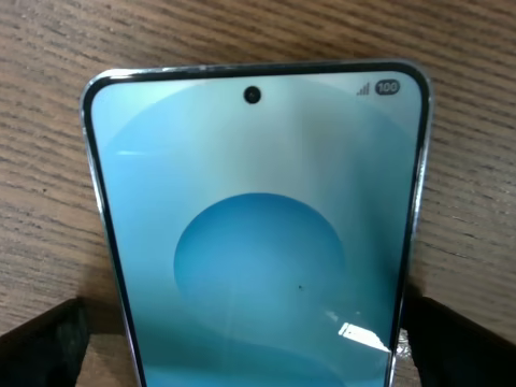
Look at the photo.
Looking at this photo, what's the depth of the phone @ <256, 159>? Answer in millimetres. Number only. Answer: 76
What left-right and up-down translation of the end effector aligns it with the phone @ <256, 159>, leaving depth alone? Answer in millimetres. Answer: right by 2, up by 45
